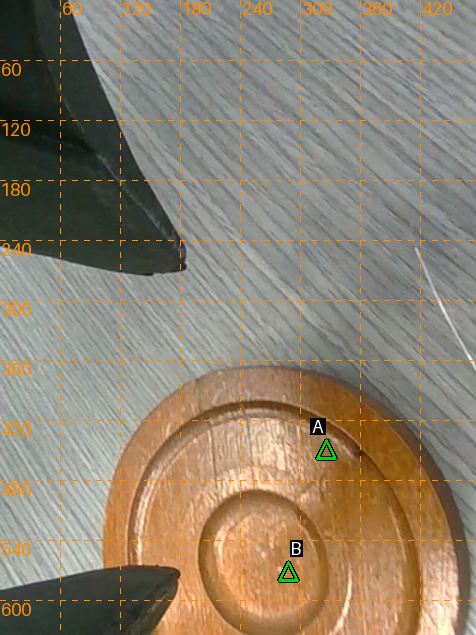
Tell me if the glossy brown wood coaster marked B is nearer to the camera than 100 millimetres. no
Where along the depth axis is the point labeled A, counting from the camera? Somewhere near 156 millimetres.
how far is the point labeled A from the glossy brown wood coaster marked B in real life About 36 millimetres, straight-line.
